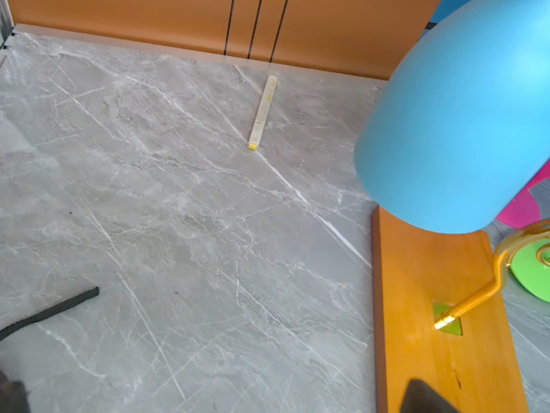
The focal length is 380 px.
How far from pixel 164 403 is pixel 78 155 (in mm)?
255

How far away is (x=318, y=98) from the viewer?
0.540 meters

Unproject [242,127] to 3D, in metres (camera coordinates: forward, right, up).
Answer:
(0.475, -0.045, 0.094)

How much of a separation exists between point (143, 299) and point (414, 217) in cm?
23.9

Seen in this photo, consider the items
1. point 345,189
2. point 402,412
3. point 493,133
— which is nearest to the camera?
point 402,412

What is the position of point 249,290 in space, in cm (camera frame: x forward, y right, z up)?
(36.6, -2.7, -7.4)

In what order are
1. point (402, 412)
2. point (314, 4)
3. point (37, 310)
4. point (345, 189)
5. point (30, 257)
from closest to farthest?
point (402, 412) < point (37, 310) < point (30, 257) < point (345, 189) < point (314, 4)

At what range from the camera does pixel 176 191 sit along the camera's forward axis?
1.318 feet

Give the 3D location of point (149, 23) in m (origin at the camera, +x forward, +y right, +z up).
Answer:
(0.525, -0.187, 0.253)

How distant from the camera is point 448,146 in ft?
0.578

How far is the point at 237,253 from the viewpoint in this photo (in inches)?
15.08

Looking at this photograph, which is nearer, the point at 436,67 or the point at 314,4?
the point at 436,67

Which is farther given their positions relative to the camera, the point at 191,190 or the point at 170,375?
the point at 191,190

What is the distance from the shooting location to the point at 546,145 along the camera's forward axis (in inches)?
6.92

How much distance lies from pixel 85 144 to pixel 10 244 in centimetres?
13.1

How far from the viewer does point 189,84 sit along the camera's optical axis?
19.40 inches

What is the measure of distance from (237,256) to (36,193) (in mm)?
215

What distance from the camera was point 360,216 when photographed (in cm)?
44.7

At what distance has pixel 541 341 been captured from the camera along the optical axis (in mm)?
422

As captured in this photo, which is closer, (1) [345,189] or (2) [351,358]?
(2) [351,358]

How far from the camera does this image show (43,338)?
0.966ft

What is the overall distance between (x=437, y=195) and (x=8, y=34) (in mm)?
596

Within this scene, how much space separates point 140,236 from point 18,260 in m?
0.112
